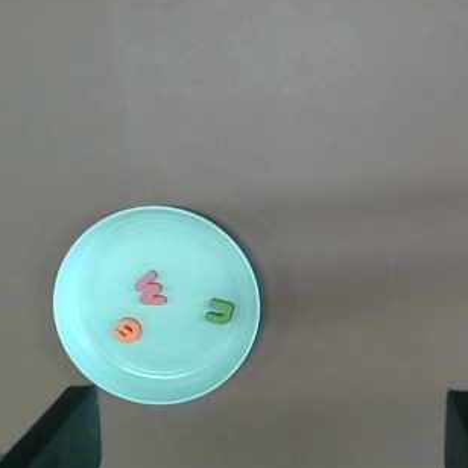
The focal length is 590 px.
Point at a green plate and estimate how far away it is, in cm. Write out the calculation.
Pixel: (189, 359)
Edges: (53, 305), (260, 305)
Span in the image = 260 - 53 = 207 px
Actual span ≈ 19.8 cm
Depth = focal length · actual span / span in the image = 590 · 19.8 / 207 = 56.4 cm
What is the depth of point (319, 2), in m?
0.557
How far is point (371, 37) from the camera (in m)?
0.562
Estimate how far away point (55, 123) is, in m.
0.566
